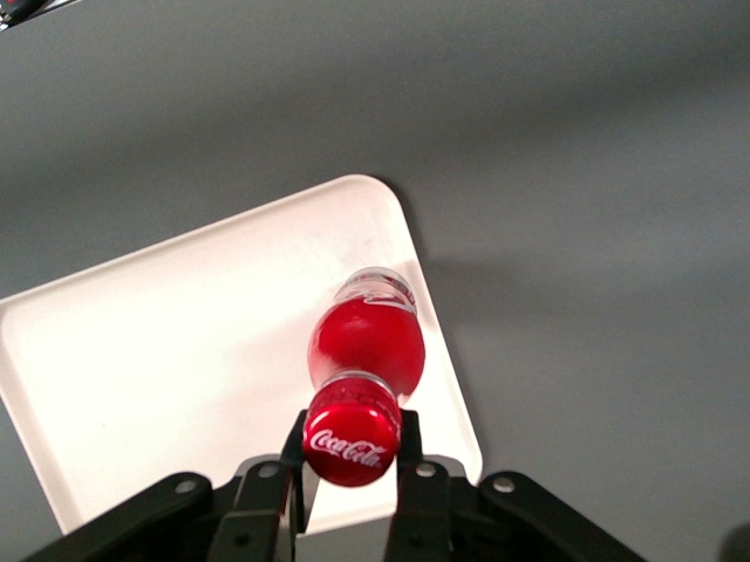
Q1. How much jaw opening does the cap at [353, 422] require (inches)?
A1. Roughly 1.0 inches

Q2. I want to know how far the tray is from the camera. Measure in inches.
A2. Roughly 14.5 inches

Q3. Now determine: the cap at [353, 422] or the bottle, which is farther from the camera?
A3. The bottle

